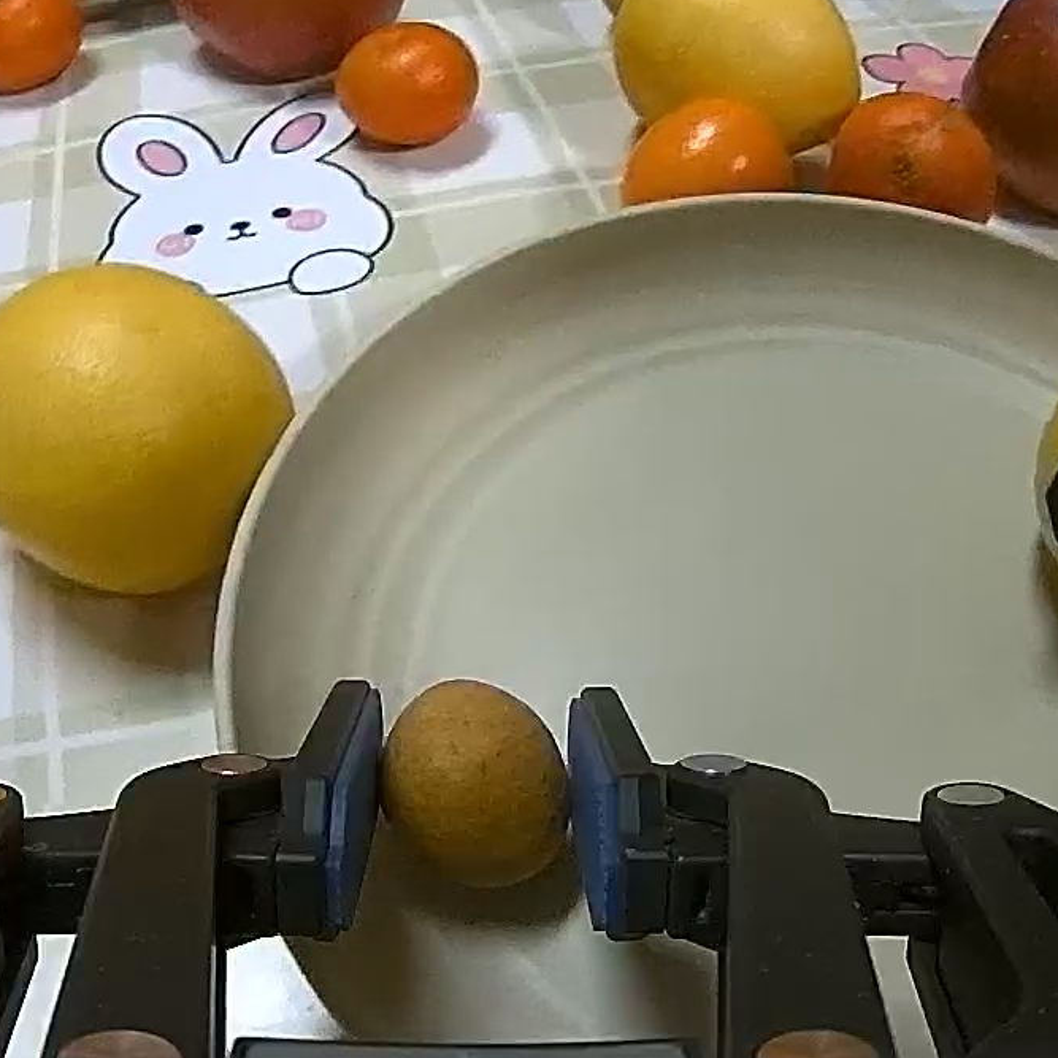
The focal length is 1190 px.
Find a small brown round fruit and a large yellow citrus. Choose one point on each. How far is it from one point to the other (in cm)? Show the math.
Small brown round fruit: pixel (476, 785), depth ≈ 13.6 cm
Large yellow citrus: pixel (115, 406), depth ≈ 17.0 cm
Gap across the image ≈ 7.0 cm
Depth gap = 17.0 - 13.6 = 3.4 cm
Total distance = sqrt(gap across the image^2 + depth gap^2) = sqrt(7.0^2 + 3.4^2) = 7.8 cm
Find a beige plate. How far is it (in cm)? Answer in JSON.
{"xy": [714, 456], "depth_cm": 20.9}
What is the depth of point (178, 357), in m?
0.177
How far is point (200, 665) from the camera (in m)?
0.189
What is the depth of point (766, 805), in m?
0.096
